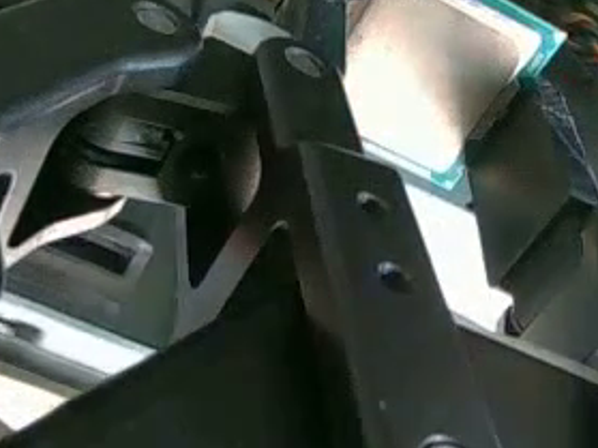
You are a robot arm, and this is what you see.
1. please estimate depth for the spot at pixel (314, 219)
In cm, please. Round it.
8 centimeters.
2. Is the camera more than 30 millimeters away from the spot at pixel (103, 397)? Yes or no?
Yes.
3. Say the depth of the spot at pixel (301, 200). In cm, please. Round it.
9 centimeters.
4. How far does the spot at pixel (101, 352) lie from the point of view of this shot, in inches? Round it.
9 inches.
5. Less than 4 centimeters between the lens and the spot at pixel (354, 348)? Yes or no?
No.
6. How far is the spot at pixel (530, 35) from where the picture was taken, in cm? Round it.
14 centimeters.
